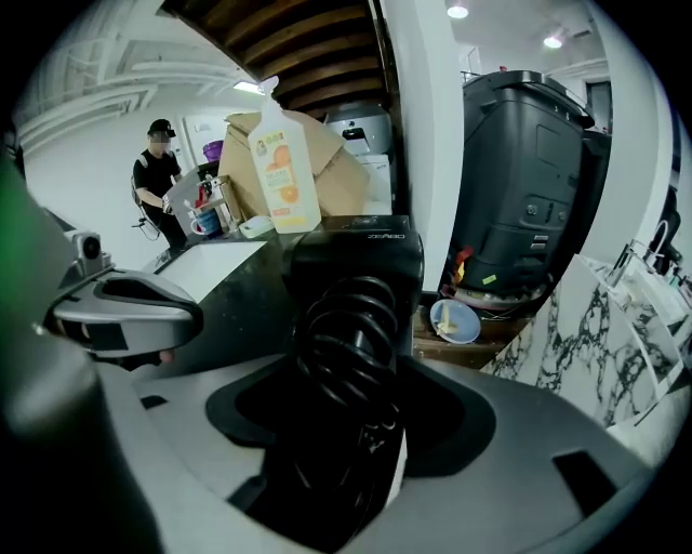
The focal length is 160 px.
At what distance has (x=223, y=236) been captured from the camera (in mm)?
437

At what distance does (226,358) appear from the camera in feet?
0.43

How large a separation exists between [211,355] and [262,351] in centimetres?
6.6

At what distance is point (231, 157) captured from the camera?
32.4 cm

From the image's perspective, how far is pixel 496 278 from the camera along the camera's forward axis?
58.6 centimetres

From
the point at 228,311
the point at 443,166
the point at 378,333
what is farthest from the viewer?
the point at 443,166

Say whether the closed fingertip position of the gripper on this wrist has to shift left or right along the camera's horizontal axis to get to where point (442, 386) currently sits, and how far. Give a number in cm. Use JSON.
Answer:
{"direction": "right", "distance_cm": 5.2}

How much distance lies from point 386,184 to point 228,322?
946 millimetres

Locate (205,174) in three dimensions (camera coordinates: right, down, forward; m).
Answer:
(-0.698, -0.506, 0.585)

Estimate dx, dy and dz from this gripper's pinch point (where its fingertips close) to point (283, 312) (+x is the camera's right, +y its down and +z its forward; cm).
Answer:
(-6.1, -1.3, 6.5)

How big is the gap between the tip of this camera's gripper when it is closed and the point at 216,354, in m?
0.14

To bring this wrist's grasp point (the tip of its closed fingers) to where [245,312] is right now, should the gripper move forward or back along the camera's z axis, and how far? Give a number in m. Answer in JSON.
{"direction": "forward", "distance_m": 0.072}

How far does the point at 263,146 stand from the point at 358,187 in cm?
39.3

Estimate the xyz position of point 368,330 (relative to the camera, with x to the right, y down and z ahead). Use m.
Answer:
(0.014, 0.034, 0.098)

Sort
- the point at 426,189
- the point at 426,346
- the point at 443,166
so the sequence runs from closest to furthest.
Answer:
the point at 443,166, the point at 426,189, the point at 426,346

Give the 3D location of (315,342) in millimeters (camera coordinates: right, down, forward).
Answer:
(-19, 41, 96)

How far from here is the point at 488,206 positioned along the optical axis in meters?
0.50

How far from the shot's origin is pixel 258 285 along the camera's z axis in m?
0.22

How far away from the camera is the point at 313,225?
1.072 ft

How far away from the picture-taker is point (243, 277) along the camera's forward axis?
0.782 feet

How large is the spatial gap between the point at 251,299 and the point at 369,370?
17.8cm

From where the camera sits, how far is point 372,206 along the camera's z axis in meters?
0.72

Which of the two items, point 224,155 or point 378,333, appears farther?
point 224,155

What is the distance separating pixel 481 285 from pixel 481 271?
79mm

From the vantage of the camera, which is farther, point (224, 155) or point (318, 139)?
point (318, 139)

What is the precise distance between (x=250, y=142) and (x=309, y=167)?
0.12m

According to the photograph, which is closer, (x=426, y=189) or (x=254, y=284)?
(x=254, y=284)
